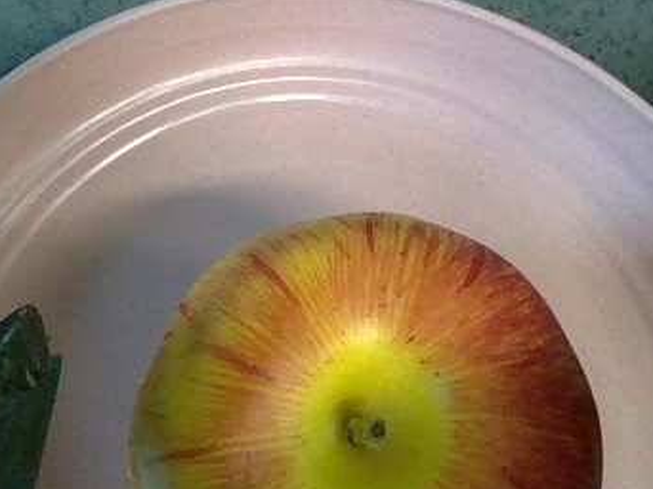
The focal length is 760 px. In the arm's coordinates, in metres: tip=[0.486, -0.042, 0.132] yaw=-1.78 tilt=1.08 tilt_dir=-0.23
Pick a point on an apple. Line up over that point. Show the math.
Apple: at (363, 423)
Going straight down, the gripper lands at: (347, 328)
Gap right in the image ≈ 0.002 m
Gap up in the image ≈ -0.012 m
Image right, in the arm's axes = (cos(yaw), sin(yaw)) = (cos(-1.78), sin(-1.78)) = (-0.208, -0.978)
Image up, in the arm's axes = (-sin(yaw), cos(yaw)) = (0.978, -0.208)
Move = gap right × image right + gap up × image up = 0.002 × (-0.208, -0.978) + (-0.012) × (0.978, -0.208) = (-0.012, 0.001) m
Target = tip + move = (0.486, -0.042) + (-0.012, 0.001) = (0.474, -0.041) m
Length of the move = √((-0.012)² + 0.001²) = 0.012 m
Already lined up (within 0.02 m)? 0.012 < 0.02, so yes
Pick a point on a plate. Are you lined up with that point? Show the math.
Plate: at (306, 98)
Going straight down, the gripper lands at: (347, 328)
Gap right in the image ≈ -0.001 m
Gap up in the image ≈ 0.080 m
Image right, in the arm's axes = (cos(yaw), sin(yaw)) = (cos(-1.78), sin(-1.78)) = (-0.208, -0.978)
Image up, in the arm's axes = (-sin(yaw), cos(yaw)) = (0.978, -0.208)
Move = gap right × image right + gap up × image up = -0.001 × (-0.208, -0.978) + 0.080 × (0.978, -0.208) = (0.078, -0.016) m
Target = tip + move = (0.486, -0.042) + (0.078, -0.016) = (0.564, -0.058) m
Length of the move = √(0.078² + (-0.016)²) = 0.080 m
Lined up (within 0.02 m)? 0.080 ≥ 0.02, so no
